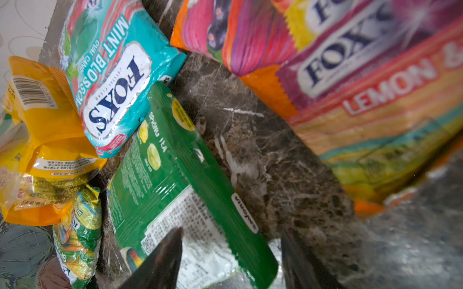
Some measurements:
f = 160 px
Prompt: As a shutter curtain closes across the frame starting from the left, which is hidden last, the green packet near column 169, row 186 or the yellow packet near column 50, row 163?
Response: the green packet

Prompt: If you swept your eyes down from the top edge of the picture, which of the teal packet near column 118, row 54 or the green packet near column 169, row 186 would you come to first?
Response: the teal packet

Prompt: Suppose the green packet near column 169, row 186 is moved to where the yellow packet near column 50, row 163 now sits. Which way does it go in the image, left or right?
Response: left

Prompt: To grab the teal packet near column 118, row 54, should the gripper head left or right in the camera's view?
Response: left

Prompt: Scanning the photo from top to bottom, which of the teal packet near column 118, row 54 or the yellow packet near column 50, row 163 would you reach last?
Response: the yellow packet

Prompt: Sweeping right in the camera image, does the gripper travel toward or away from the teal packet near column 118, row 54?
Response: away from

